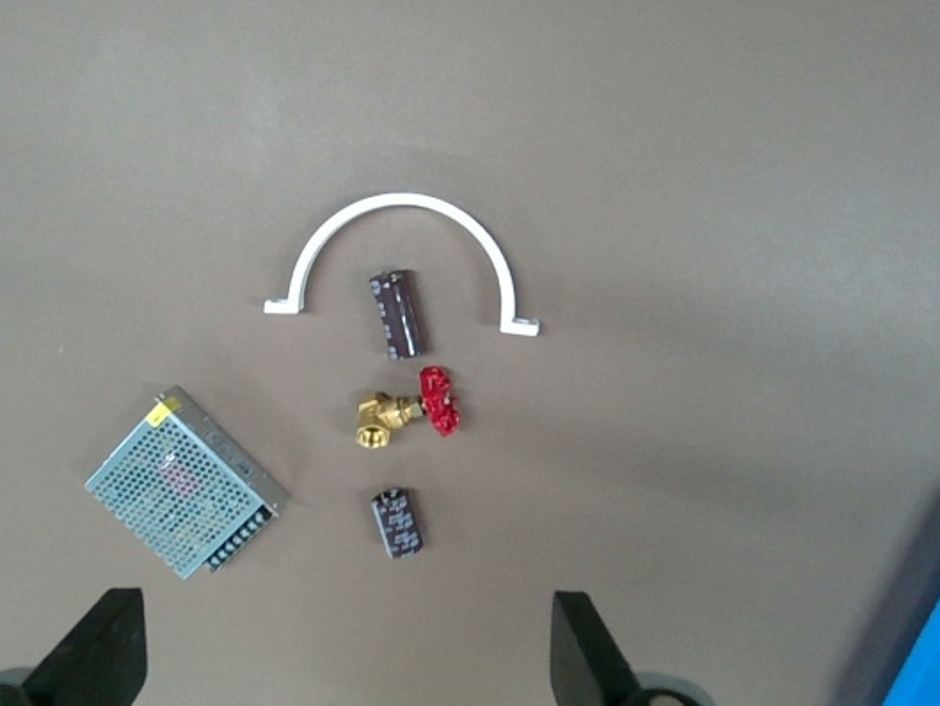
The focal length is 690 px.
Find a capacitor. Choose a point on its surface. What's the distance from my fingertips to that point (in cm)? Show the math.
Where the fingertips would meet: pixel (348, 629), depth ≈ 16.4 cm
Capacitor: pixel (398, 521), depth ≈ 52.8 cm
Ahead = object depth - fingertip depth = 52.8 - 16.4 = 36.4 cm
Right of the fingertips ≈ 1.6 cm
Down from the fingertips ≈ 5.5 cm
Distance = sqrt(ahead^2 + right^2 + down^2) = sqrt(36.4^2 + 1.6^2 + 5.5^2) = 36.8 cm
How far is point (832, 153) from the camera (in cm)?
46.2
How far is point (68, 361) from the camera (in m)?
0.56
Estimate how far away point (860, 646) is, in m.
0.53
